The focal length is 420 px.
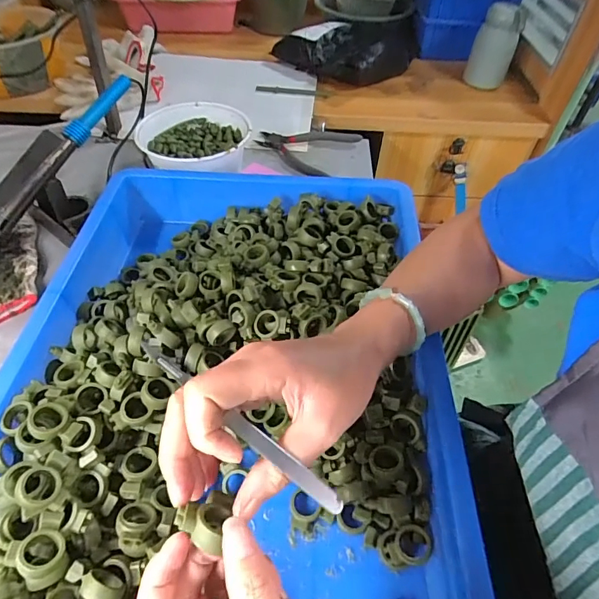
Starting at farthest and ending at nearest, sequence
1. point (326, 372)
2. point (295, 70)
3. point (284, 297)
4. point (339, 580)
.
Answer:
point (295, 70), point (284, 297), point (339, 580), point (326, 372)

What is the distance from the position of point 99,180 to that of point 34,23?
0.504 m

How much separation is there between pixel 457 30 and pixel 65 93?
0.811 meters

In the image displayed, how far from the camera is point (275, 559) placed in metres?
0.333

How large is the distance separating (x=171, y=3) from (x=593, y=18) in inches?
34.57

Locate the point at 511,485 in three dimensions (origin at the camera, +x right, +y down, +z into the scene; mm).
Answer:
(201, 176, 407)

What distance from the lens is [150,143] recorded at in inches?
24.93

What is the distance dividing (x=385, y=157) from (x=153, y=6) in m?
0.694

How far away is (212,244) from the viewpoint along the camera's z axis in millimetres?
514

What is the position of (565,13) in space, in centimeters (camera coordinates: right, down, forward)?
(48.6, -52.4, 76.1)

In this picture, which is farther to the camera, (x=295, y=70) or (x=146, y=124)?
(x=295, y=70)

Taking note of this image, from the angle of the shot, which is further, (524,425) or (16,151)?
(16,151)

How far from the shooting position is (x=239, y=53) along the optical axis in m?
0.991

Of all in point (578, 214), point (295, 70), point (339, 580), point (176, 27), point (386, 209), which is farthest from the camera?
point (176, 27)

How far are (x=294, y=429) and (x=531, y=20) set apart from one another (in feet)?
2.943

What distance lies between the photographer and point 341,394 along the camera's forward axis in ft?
0.808

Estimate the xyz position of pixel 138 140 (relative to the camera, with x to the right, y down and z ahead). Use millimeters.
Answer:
(-238, -235, 614)

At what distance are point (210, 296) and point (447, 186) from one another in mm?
691

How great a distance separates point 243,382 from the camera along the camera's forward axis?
22.0 centimetres

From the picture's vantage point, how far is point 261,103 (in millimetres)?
863

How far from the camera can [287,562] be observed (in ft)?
1.090

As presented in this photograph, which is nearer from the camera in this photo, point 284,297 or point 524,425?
point 524,425

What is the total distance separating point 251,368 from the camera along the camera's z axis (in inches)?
8.87
